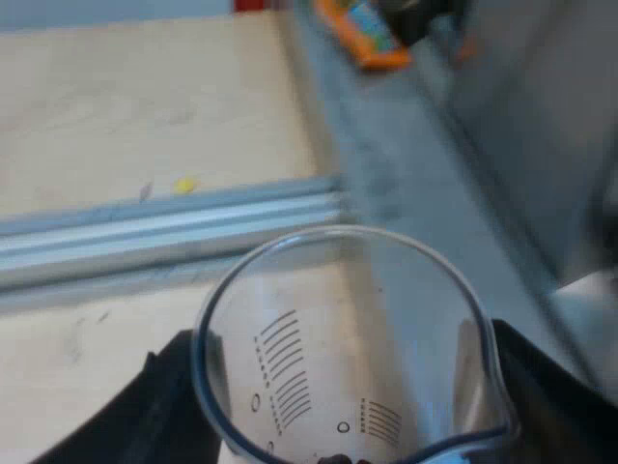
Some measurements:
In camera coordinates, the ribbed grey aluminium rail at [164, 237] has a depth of 25.1 cm.
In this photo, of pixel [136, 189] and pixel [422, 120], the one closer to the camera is pixel [422, 120].
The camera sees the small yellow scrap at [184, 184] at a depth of 31.7 cm.
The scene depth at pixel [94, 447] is 7.9 cm.
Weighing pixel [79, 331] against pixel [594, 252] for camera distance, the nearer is pixel [594, 252].
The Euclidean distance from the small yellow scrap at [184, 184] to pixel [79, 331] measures 10.1 cm.
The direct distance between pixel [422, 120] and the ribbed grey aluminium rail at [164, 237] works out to 12.6 cm.
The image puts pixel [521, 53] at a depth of 21.4 cm.
